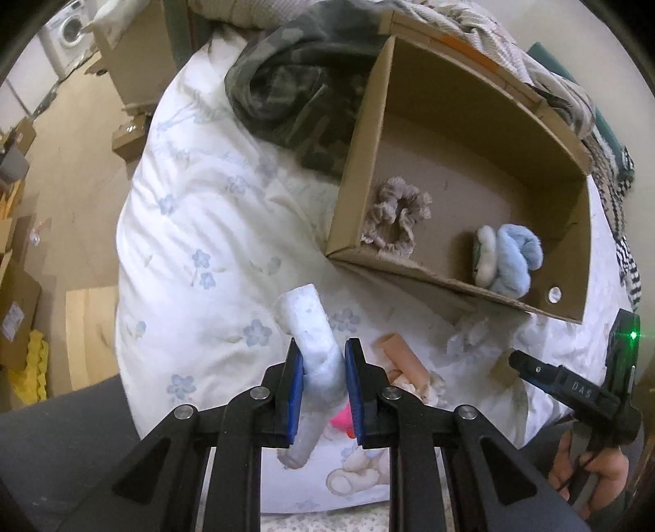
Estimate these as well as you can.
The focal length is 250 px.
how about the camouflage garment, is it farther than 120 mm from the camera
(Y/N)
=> Y.
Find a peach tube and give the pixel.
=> [399, 355]
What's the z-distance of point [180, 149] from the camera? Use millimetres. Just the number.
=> 207
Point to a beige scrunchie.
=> [395, 217]
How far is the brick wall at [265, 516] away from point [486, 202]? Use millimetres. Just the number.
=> Not in frame.
